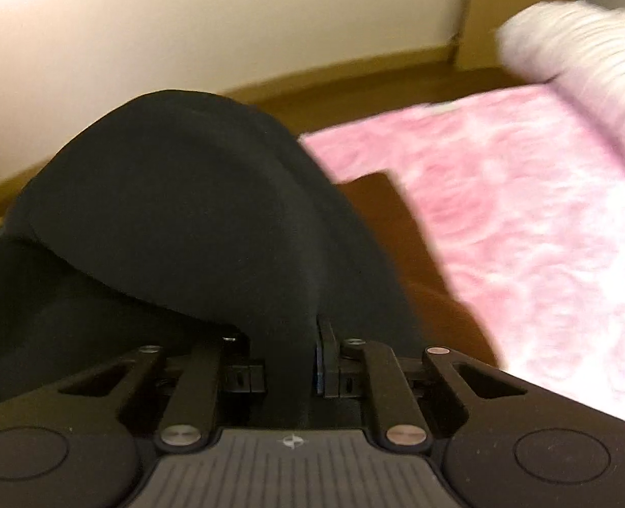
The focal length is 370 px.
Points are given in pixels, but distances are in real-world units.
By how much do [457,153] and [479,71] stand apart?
4.567 ft

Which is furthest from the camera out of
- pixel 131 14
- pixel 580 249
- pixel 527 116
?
pixel 131 14

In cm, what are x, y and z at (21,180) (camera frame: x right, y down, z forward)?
(-106.3, -25.8, 107.5)

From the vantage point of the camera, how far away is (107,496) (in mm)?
39

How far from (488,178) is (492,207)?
0.129ft

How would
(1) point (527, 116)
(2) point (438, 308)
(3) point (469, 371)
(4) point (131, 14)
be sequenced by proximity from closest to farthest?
(3) point (469, 371), (2) point (438, 308), (1) point (527, 116), (4) point (131, 14)

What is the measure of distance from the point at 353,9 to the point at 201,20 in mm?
531

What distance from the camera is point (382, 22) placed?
1.21 metres

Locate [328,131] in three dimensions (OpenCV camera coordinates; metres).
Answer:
(0.019, -0.135, 0.406)

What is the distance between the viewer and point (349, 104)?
4.251 ft

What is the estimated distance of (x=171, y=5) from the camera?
2.871 feet

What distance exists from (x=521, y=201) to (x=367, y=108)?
3.358 feet

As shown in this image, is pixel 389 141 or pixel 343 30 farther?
pixel 343 30

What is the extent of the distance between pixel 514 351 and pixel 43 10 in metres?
1.25

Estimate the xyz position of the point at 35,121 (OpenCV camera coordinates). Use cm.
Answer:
(-90.8, -42.8, 95.2)

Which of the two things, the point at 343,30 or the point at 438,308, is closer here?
the point at 438,308

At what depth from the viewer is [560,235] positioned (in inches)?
14.25

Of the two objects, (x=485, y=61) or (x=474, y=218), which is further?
(x=485, y=61)

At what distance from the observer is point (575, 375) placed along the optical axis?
29.3cm

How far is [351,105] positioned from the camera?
1296 millimetres

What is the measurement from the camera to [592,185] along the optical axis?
39.6 centimetres

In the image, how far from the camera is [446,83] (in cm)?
138.7

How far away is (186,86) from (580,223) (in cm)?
118.6
